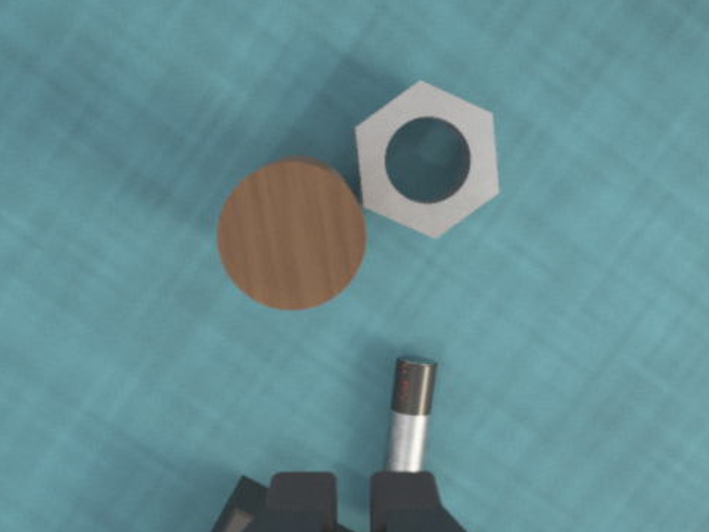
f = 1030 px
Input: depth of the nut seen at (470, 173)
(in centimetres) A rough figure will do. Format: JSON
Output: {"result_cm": 24}
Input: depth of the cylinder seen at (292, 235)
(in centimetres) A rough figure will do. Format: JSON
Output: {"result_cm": 19}
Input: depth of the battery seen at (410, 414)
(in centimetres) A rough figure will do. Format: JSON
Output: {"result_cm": 26}
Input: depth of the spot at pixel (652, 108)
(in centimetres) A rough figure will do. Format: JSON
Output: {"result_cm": 26}
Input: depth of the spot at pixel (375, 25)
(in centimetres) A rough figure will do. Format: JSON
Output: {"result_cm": 25}
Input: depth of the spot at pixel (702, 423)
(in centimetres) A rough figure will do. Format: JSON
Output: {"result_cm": 27}
